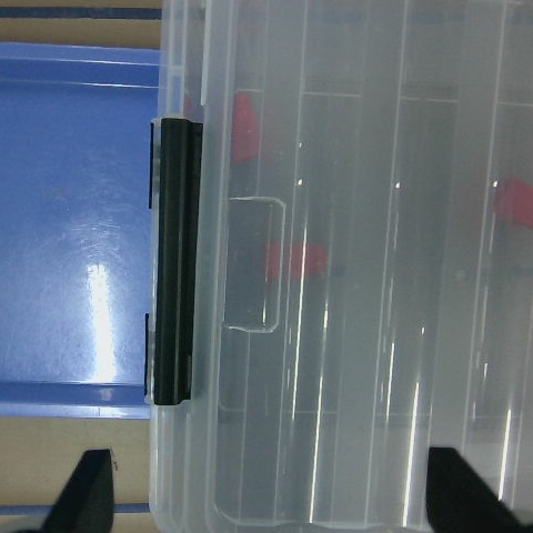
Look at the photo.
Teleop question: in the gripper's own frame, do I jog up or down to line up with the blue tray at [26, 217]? You'd move up.
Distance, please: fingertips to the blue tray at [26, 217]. 0.397 m from the fingertips.
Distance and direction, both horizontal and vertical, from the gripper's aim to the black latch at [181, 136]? Go 0.043 m left and 0.122 m up.
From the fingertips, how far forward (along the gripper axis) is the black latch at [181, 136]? Estimated 0.165 m.
